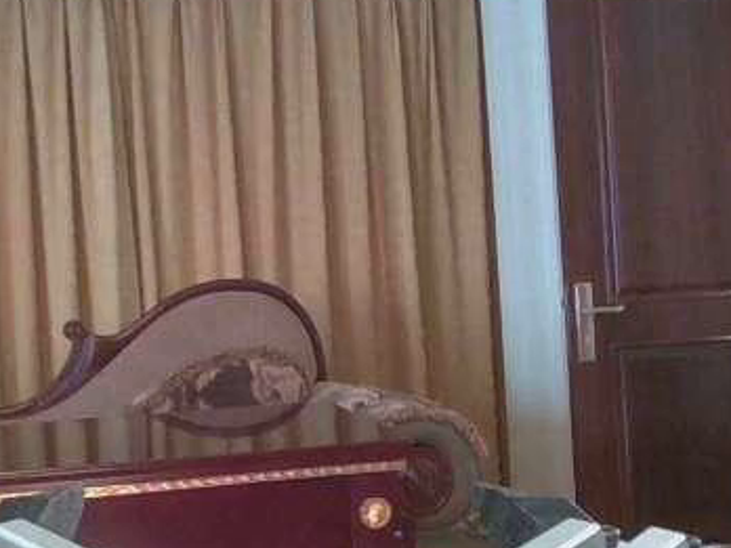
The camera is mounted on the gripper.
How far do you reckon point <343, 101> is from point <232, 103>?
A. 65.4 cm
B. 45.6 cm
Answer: B
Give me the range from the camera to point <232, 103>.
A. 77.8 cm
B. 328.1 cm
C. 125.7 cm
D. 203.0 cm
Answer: B
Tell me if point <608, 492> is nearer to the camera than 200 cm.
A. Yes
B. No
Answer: B
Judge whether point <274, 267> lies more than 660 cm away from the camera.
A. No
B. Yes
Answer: A
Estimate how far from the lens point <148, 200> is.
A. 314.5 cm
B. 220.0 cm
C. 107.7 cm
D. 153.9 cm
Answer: A
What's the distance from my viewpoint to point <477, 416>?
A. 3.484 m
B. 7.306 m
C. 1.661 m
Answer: A
